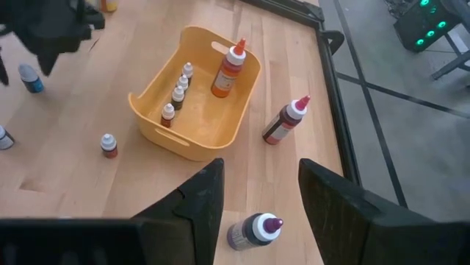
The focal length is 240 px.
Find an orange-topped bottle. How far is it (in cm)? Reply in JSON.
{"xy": [232, 62], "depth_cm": 37.1}
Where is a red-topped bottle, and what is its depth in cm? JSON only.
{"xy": [292, 112], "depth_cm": 35.7}
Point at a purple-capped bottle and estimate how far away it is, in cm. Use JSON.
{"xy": [255, 232], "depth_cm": 25.5}
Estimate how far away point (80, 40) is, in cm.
25.3
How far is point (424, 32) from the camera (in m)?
2.864
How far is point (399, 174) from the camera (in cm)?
171.8
